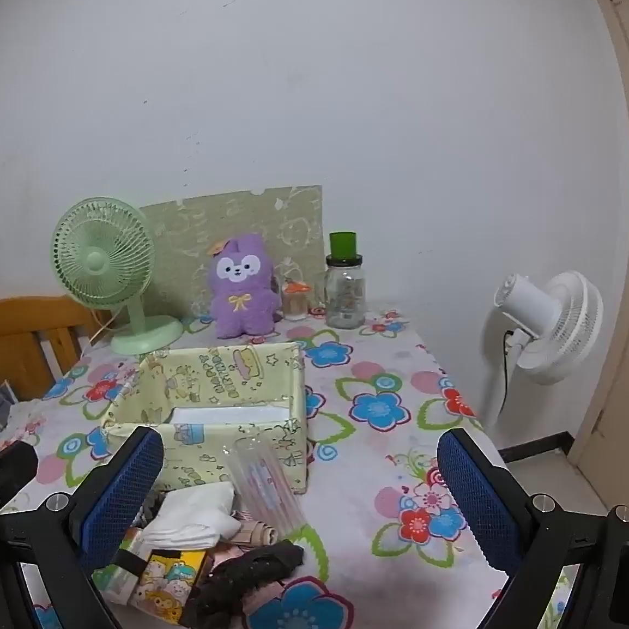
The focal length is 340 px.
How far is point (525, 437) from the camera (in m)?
1.03
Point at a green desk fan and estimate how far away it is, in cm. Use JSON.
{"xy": [103, 258], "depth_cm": 50.5}
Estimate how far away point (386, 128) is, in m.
0.63
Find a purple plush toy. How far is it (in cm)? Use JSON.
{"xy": [246, 304], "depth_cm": 64.8}
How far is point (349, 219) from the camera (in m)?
0.72
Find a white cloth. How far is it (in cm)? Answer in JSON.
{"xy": [194, 519], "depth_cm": 22.5}
